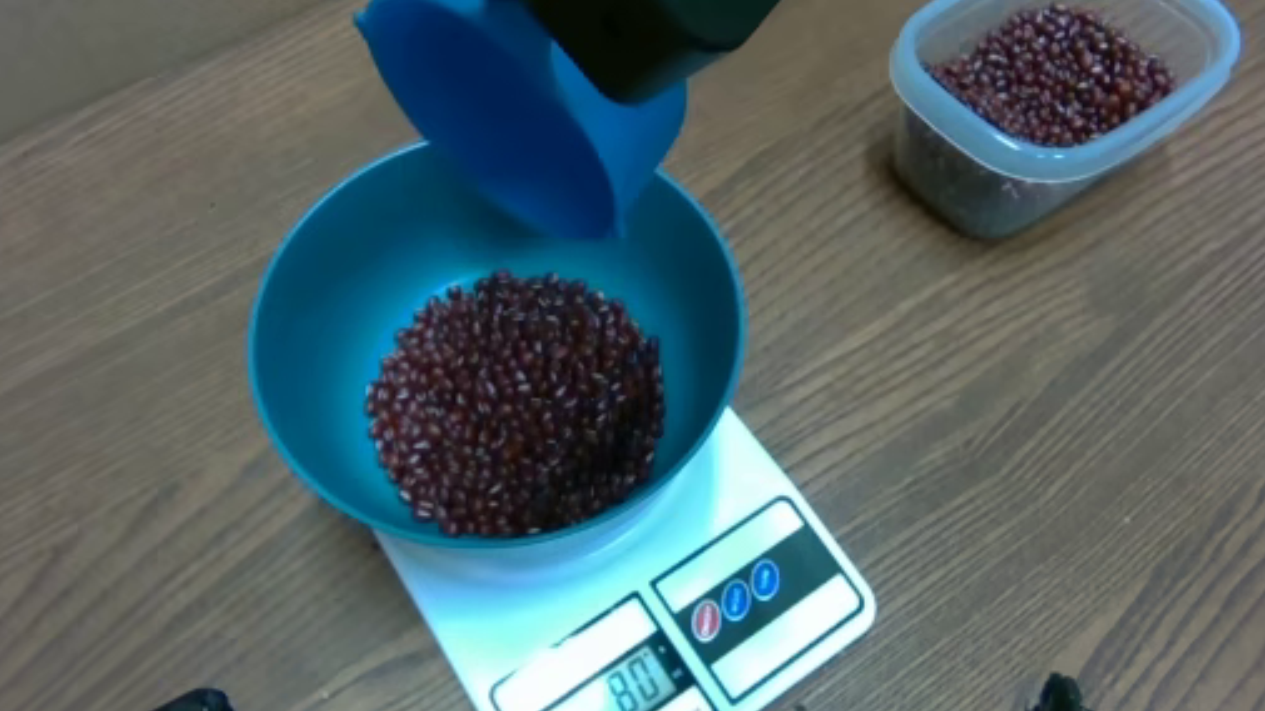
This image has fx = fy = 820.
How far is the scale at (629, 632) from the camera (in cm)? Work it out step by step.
Actual size ≈ 15.1 cm
Edge pixels: (470, 694), (804, 501)
Size in the image = √((804 − 470)² + (694 − 501)²) = 386 px
Distance from the camera = focal length × actual size / size in the image = 820 × 15.1 / 386 = 32.1 cm
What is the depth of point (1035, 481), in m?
0.362
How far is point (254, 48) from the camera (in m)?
0.479
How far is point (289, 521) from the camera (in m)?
0.351
